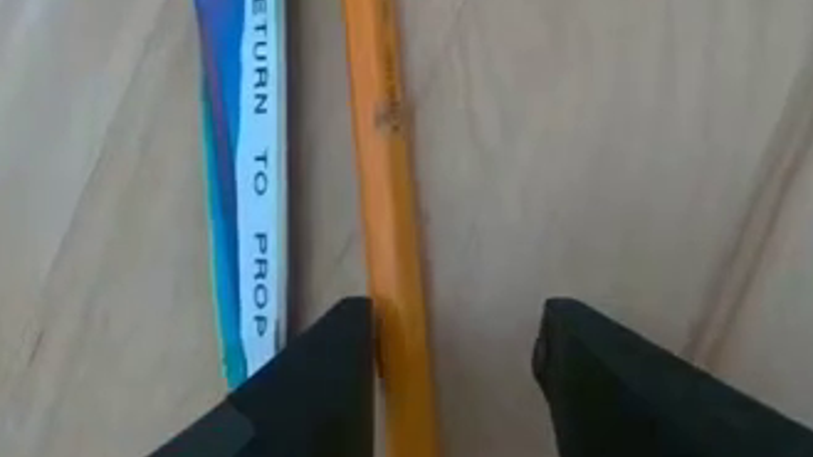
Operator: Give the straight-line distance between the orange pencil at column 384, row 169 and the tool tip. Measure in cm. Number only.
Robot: 2.6
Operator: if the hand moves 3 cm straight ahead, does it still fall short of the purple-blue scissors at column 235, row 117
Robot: nope
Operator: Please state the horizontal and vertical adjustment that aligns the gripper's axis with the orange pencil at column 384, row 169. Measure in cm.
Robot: left 1.1, up 2.0
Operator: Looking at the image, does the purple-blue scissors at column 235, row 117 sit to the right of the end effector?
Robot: nope
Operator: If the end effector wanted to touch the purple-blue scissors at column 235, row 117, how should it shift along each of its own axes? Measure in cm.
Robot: left 3.3, up 2.6, forward 1.7
